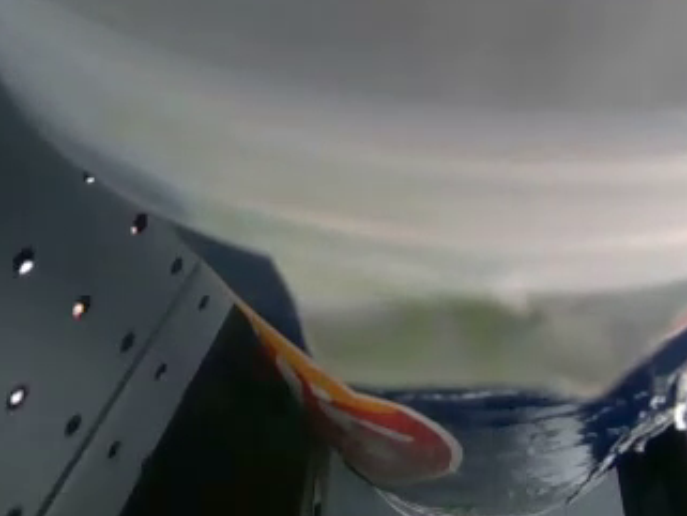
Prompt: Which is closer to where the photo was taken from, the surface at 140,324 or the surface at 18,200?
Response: The surface at 18,200

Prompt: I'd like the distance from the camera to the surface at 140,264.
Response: 19.0 cm

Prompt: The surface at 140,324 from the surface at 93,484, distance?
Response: 4.8 cm

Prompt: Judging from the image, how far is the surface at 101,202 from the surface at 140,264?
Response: 2.6 cm

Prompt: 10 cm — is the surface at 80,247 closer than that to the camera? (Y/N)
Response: N

